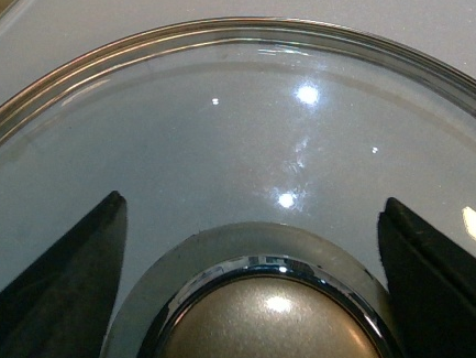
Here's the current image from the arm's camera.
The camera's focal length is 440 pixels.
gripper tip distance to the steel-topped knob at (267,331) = 35 millimetres.
